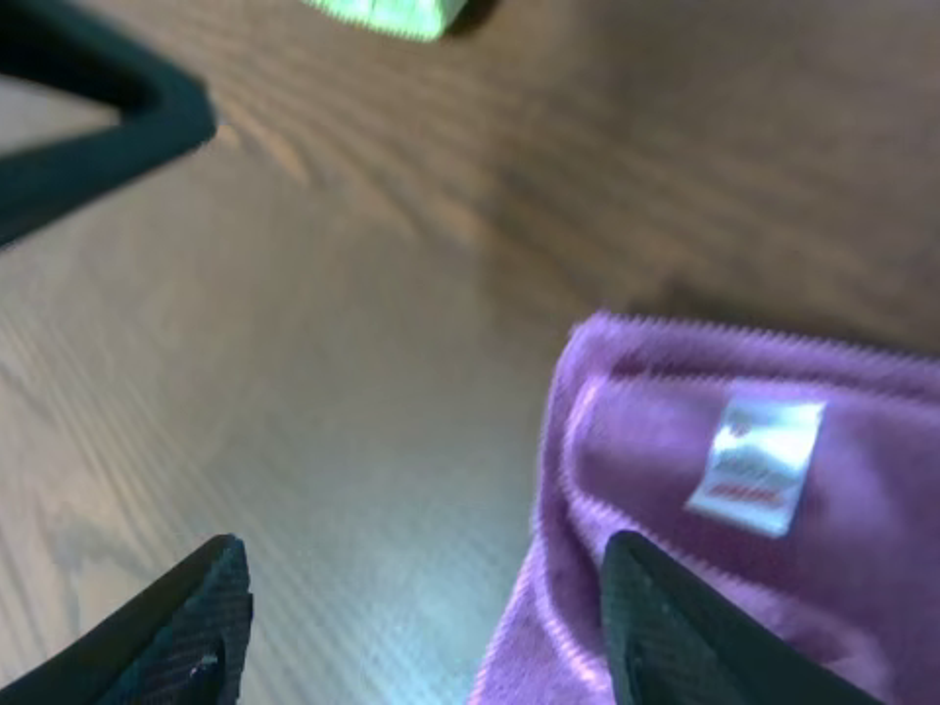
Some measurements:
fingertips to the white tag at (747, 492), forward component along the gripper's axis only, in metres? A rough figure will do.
Roughly 0.05 m.
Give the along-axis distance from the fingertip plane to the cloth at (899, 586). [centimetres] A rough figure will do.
Roughly 4 cm ahead of the tips.
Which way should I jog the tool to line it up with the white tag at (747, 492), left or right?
right
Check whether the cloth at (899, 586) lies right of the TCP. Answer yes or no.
yes
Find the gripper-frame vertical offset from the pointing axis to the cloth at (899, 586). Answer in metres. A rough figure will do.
Move 0.04 m down.
